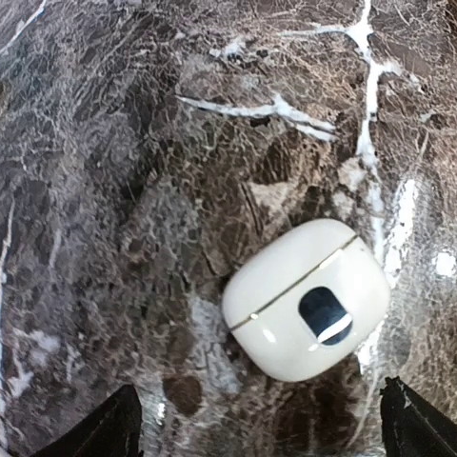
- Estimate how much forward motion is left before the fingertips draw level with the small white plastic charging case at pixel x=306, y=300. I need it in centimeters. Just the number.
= 1.6
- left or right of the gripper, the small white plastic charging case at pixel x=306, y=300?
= right
